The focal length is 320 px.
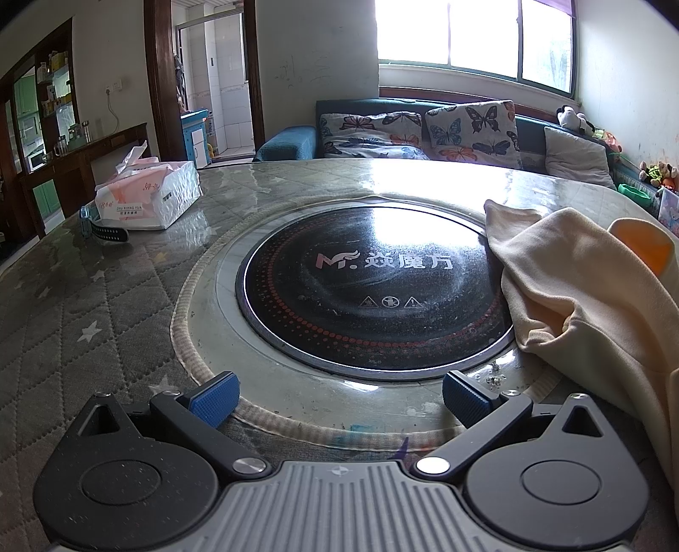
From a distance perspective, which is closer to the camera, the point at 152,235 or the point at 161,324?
the point at 161,324

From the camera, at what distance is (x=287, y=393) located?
153 mm

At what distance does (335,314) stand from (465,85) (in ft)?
9.095

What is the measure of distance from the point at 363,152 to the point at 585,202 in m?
1.311

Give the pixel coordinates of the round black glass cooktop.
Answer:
(374, 293)

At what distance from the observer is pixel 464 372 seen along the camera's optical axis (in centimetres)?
16.1

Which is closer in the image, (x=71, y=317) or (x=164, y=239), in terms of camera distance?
(x=71, y=317)

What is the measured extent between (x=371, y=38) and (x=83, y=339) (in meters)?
2.135

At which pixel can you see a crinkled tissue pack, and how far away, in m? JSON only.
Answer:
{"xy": [149, 198], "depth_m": 0.297}

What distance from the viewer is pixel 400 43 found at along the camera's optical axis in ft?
6.448

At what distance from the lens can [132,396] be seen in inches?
5.73

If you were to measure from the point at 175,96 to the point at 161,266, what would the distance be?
7.894 ft

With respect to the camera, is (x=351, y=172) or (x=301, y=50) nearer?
(x=351, y=172)

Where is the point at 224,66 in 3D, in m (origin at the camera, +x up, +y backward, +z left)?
(3.034, -3.071, 1.517)

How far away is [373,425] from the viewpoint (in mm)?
137

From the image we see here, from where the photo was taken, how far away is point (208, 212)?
349 mm

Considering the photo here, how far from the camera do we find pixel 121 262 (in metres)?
0.268

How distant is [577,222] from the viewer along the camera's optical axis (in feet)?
0.643

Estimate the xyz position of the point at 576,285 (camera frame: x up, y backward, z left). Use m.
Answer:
(0.010, -0.184, -0.174)

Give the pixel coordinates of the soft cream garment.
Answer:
[594, 323]
